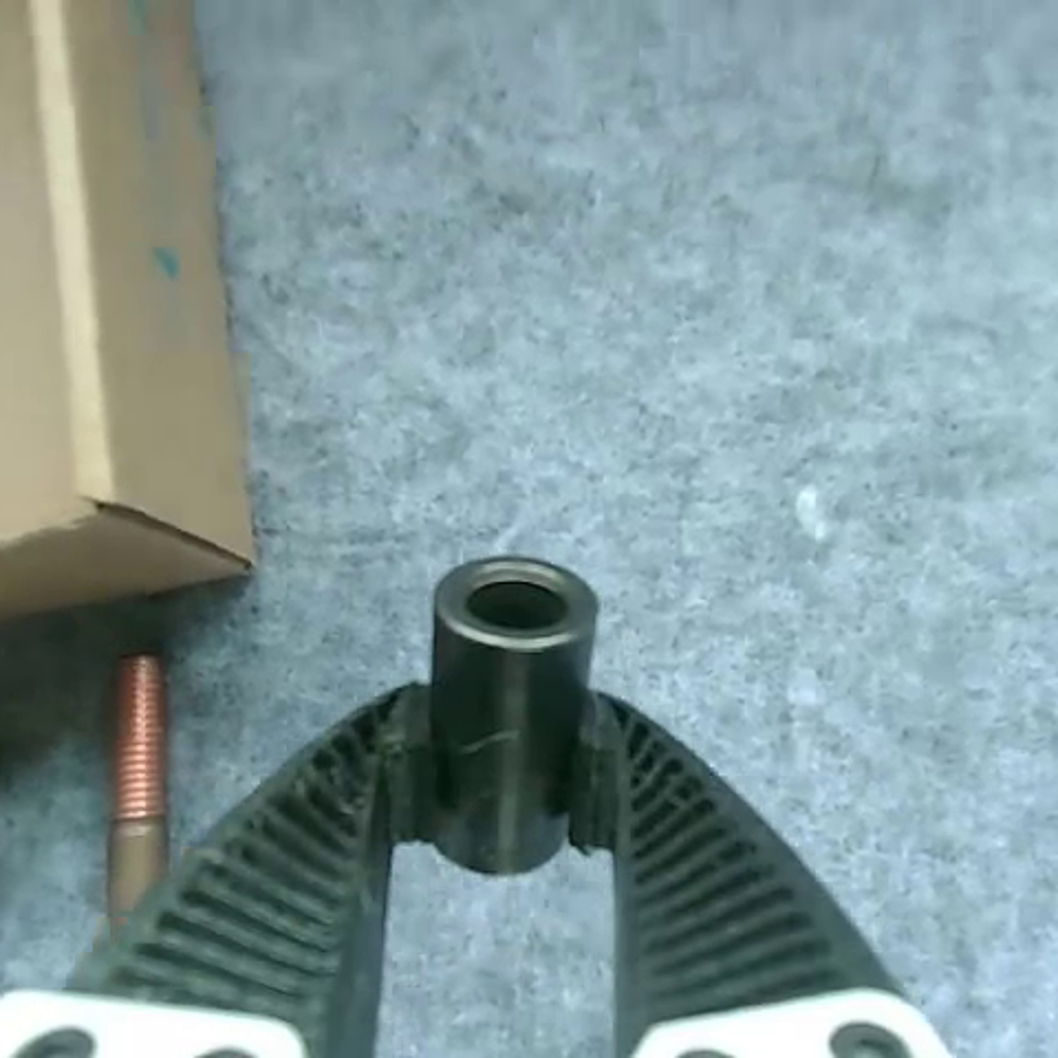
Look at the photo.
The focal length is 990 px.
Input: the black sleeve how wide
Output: Edge to edge, the black sleeve spans 1.7 cm.
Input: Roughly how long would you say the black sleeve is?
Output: The real-world length of the black sleeve comes to approximately 3.8 cm.
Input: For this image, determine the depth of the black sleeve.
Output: The camera is separated from the black sleeve by 10.6 cm.
